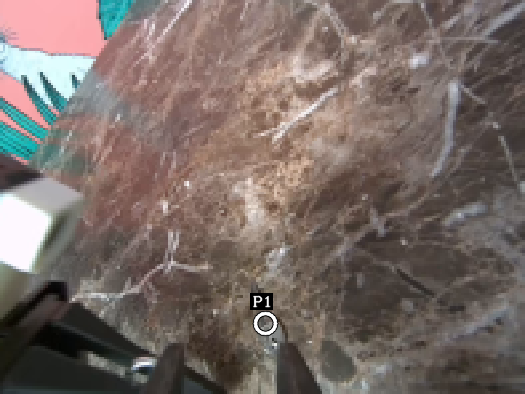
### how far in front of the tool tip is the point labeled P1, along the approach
roughly 5.4 centimeters

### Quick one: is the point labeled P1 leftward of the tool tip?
no

